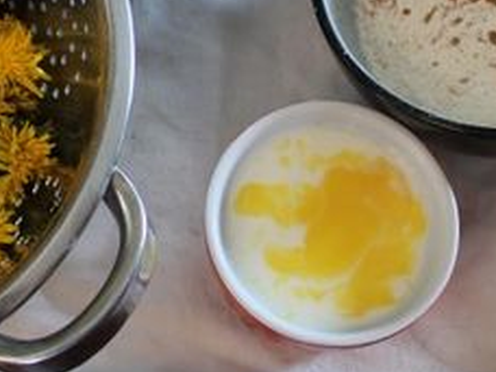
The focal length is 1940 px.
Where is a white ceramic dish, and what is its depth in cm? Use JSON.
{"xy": [414, 177], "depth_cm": 79.2}
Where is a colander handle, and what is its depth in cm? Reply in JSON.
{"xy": [96, 310], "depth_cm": 69.3}
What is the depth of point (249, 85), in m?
0.852
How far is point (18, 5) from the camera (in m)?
0.795
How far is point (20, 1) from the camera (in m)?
0.793
